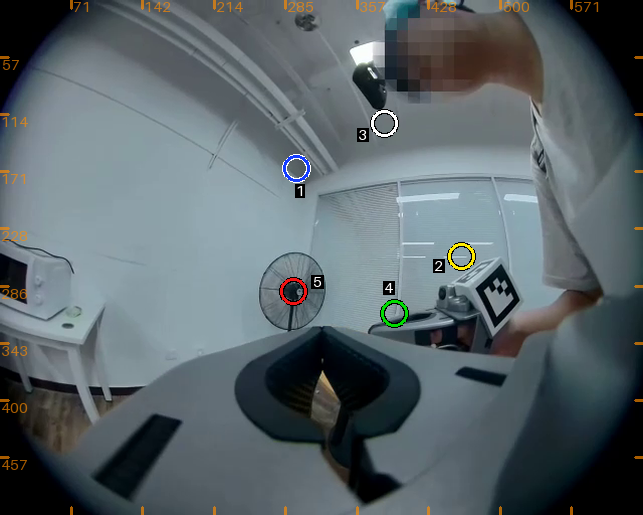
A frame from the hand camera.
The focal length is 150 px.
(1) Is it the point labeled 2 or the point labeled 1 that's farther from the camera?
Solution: point labeled 1
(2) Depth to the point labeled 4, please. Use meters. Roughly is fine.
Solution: 1.4
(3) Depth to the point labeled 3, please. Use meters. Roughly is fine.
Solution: 1.8
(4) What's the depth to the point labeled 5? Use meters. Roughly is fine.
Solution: 1.5
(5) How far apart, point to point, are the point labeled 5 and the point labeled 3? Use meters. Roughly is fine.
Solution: 2.8
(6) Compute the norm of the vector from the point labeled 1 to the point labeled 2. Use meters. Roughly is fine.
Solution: 2.4
